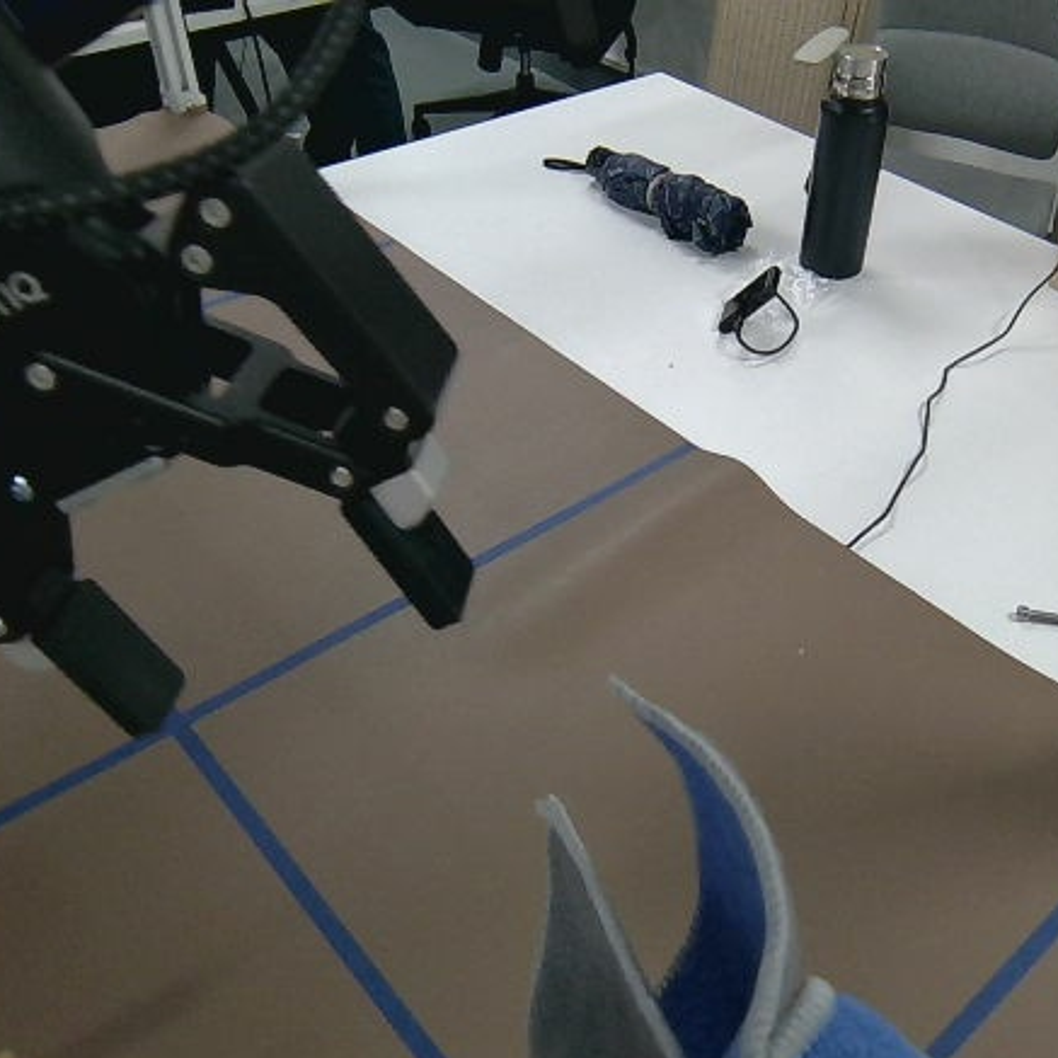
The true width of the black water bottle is 67 mm.
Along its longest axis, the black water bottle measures 232 mm.
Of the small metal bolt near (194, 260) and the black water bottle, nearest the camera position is the small metal bolt.
